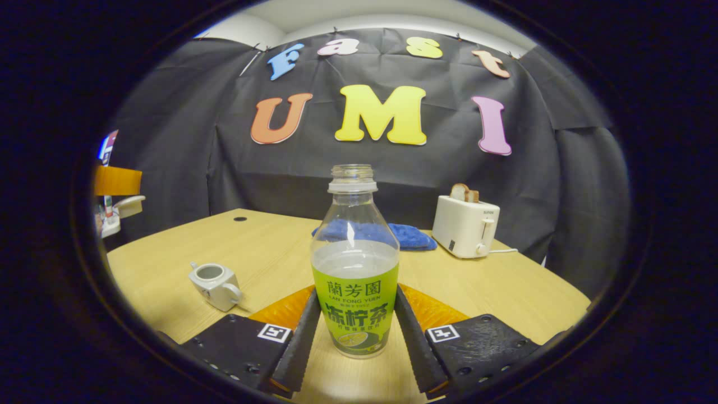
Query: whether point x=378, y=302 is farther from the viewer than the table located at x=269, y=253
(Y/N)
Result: N
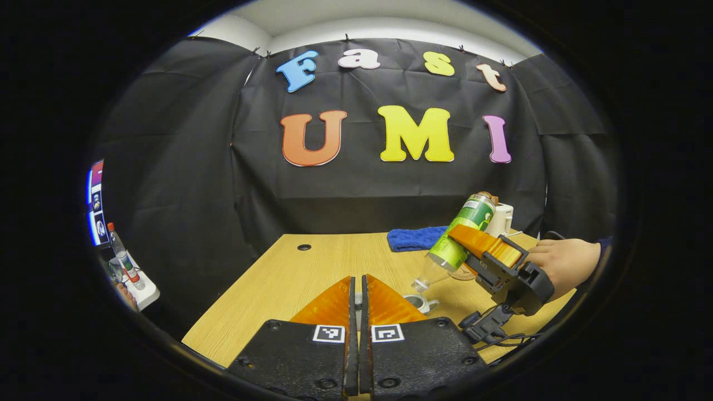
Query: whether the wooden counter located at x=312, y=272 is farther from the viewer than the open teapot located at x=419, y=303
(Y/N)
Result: Y
